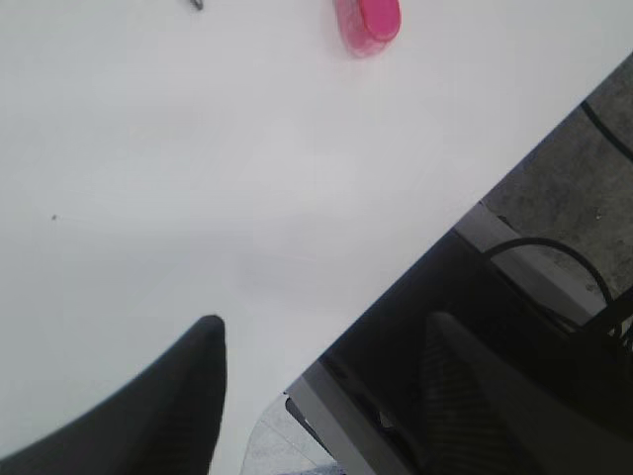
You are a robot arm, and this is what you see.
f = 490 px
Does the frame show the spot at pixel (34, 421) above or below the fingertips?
The spot at pixel (34, 421) appears below the fingertips in the frame.

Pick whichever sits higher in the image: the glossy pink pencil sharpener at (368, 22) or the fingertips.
In the image, the glossy pink pencil sharpener at (368, 22) appears higher than the fingertips.

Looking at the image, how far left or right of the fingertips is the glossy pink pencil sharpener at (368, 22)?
The left-right offset of the glossy pink pencil sharpener at (368, 22) with respect to the end effector is 19 millimeters right.

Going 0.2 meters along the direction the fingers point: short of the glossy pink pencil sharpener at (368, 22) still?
No

